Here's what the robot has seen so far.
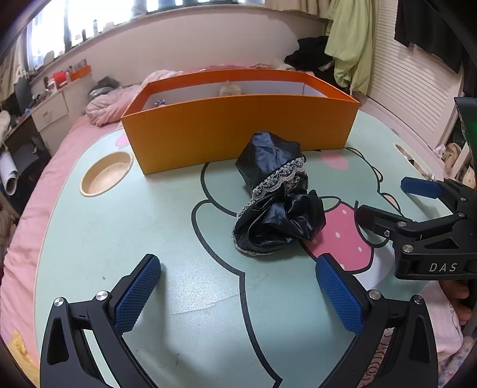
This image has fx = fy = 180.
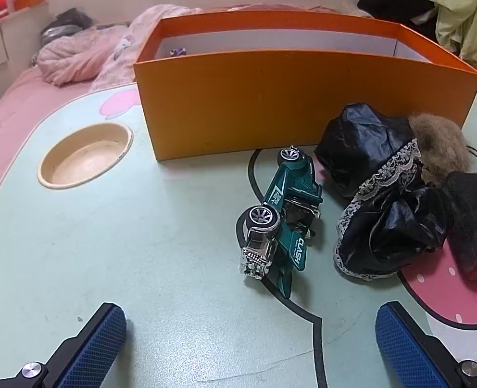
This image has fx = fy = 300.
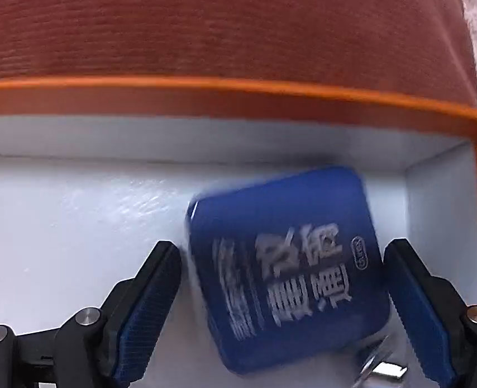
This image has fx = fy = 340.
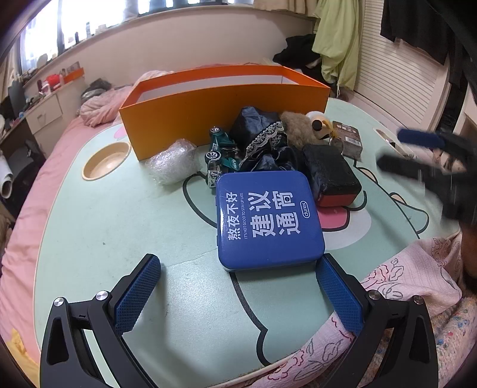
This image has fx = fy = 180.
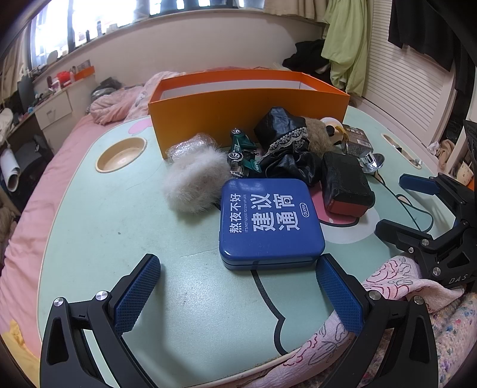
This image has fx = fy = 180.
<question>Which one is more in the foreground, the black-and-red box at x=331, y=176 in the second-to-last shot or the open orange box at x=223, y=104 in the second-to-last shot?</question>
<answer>The black-and-red box</answer>
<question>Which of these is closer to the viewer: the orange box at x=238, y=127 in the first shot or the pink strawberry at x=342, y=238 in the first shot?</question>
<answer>The pink strawberry</answer>
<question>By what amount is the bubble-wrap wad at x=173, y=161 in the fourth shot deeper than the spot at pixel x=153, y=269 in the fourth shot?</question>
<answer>5 cm</answer>
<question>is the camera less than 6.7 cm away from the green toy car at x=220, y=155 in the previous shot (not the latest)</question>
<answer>No</answer>
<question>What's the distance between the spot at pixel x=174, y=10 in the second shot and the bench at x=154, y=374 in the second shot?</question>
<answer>74 cm</answer>
